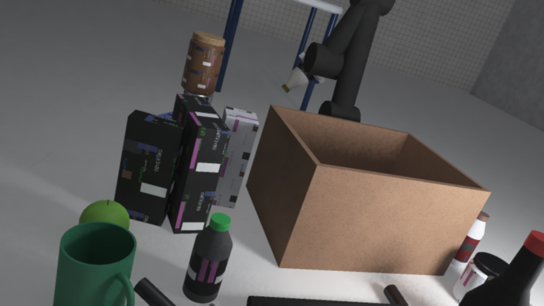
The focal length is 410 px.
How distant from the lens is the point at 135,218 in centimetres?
76.1

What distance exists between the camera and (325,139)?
3.294 feet

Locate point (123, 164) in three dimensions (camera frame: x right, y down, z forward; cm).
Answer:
(-26.3, 2.1, 71.9)

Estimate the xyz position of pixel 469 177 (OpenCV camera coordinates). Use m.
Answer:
(0.422, 0.053, 0.868)

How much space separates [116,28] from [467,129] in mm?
2177

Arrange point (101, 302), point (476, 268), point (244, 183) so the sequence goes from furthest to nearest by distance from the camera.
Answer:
point (244, 183) → point (476, 268) → point (101, 302)

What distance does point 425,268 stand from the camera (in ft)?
2.87

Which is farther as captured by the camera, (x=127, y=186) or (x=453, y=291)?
(x=453, y=291)

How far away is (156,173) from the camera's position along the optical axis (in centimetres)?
72.5

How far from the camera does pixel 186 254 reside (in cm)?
71.9

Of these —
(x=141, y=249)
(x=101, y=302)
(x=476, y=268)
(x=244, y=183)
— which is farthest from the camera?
(x=244, y=183)

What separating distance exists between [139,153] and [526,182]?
1778mm

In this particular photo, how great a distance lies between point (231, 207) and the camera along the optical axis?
0.90 m

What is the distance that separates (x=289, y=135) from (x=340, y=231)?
0.21 metres

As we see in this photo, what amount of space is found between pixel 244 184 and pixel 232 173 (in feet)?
0.53

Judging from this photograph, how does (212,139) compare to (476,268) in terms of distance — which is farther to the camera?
(476,268)

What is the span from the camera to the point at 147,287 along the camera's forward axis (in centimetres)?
52.7

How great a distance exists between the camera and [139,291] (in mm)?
527

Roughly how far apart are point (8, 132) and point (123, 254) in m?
0.55

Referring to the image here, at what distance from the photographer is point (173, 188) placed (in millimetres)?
778

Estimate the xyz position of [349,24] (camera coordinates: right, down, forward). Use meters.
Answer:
(0.194, -0.322, 1.018)

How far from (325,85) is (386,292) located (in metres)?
1.88

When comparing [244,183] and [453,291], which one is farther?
[244,183]
